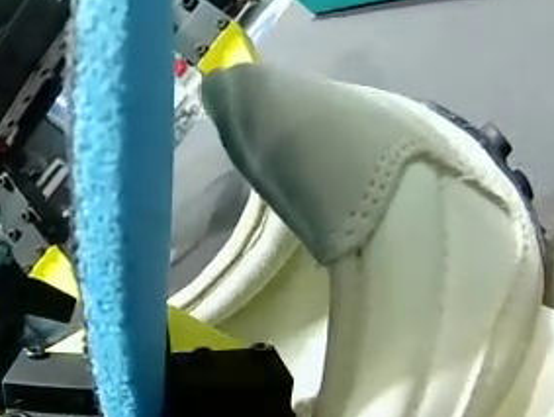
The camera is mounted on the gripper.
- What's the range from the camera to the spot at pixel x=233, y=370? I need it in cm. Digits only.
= 8.3
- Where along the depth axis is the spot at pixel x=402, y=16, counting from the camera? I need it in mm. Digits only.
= 319
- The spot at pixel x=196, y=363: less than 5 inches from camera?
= yes
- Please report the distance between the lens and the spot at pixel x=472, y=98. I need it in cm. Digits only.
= 19.9
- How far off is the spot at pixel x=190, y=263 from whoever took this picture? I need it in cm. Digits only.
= 38.4
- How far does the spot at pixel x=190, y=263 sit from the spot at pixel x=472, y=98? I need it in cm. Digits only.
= 28.3
